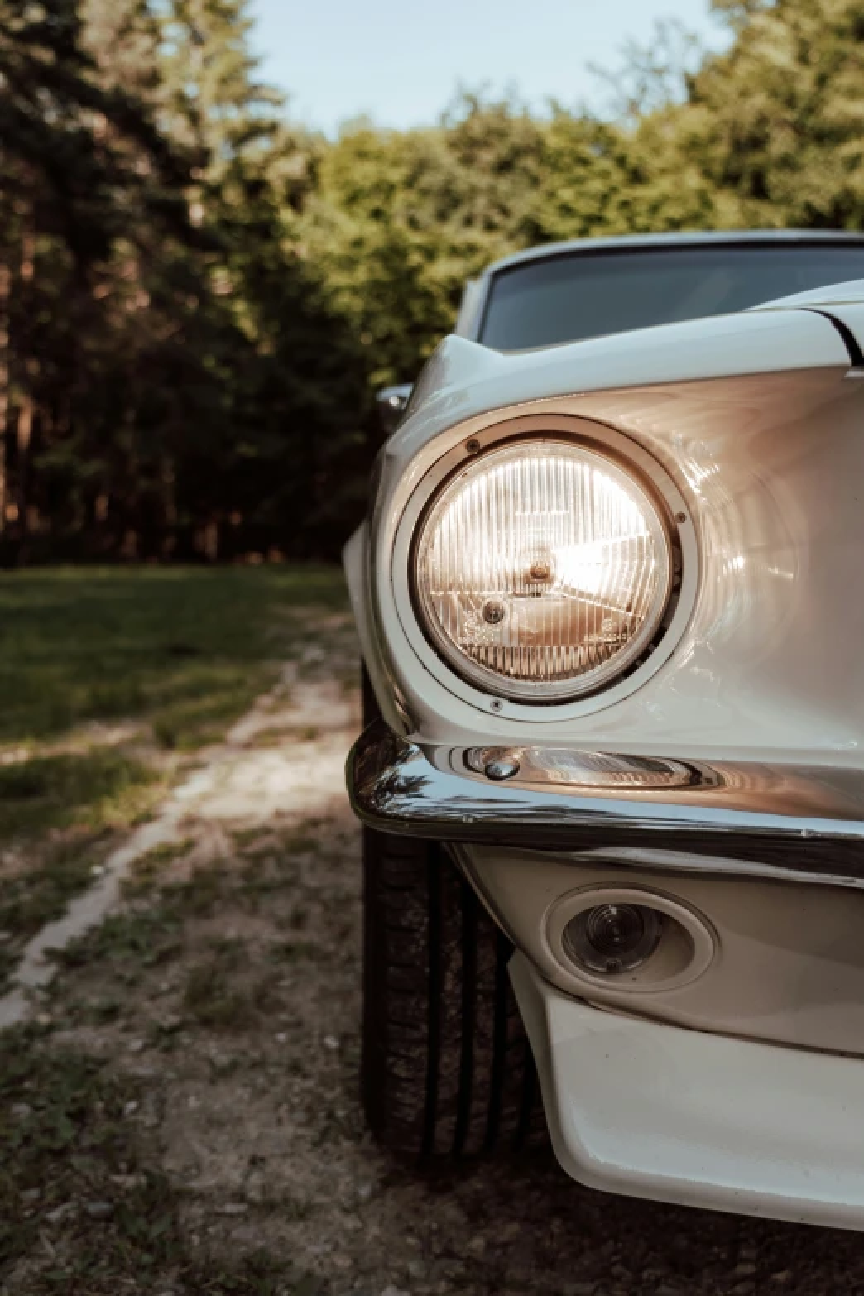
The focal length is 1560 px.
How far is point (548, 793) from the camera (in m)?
0.99
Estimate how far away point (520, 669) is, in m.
1.06
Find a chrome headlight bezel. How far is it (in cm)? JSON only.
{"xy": [636, 662], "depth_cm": 105.4}
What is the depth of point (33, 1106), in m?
1.41
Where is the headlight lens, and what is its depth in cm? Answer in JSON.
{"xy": [542, 570], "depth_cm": 106.9}
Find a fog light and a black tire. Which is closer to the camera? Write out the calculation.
Fog light: pixel (613, 937), depth ~ 106.1 cm
Black tire: pixel (439, 1010), depth ~ 122.8 cm
Comparison: 106.1 < 122.8
Answer: fog light
